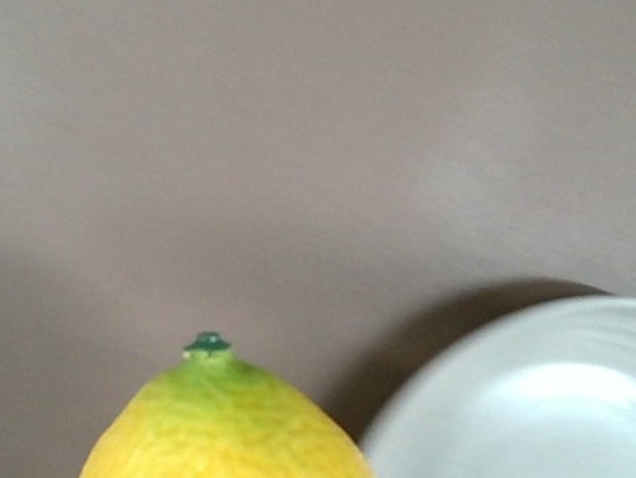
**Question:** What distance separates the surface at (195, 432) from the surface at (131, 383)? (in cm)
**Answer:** about 13.3 cm

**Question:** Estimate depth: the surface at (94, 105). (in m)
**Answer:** about 0.236 m

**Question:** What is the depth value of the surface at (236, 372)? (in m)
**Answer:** about 0.135 m

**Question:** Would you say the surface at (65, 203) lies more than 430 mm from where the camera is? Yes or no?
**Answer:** no

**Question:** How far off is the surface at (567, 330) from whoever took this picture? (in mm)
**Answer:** about 259 mm

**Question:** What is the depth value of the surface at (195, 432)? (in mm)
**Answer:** about 122 mm

